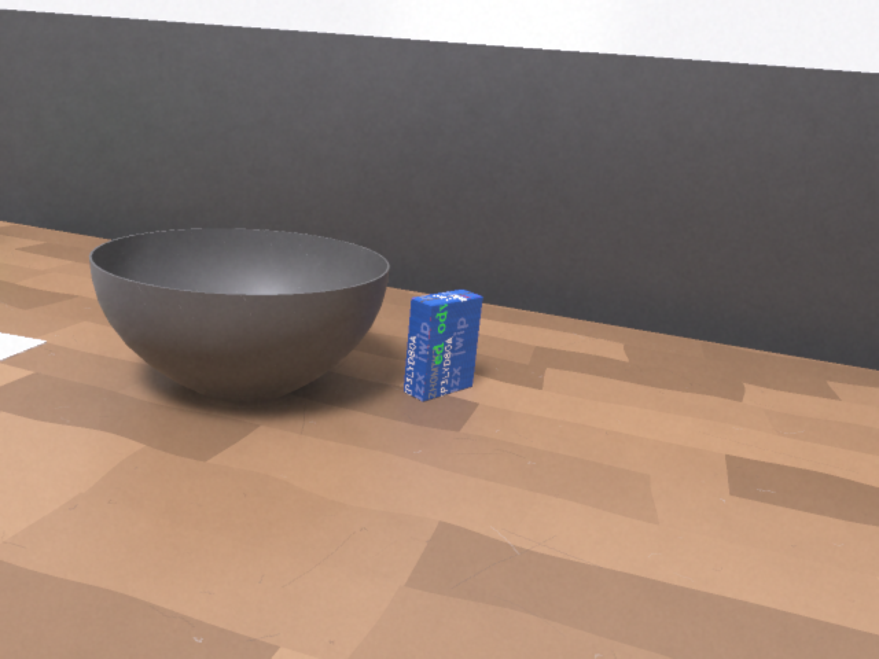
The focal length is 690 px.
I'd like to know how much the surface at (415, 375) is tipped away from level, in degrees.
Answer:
90
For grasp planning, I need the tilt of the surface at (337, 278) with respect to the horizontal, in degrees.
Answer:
71
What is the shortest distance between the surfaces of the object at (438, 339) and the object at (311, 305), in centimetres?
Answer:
1.7
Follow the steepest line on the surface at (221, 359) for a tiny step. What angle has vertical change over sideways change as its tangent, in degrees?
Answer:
61
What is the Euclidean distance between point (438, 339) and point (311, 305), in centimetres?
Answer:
10.2
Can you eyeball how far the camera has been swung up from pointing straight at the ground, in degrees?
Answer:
72
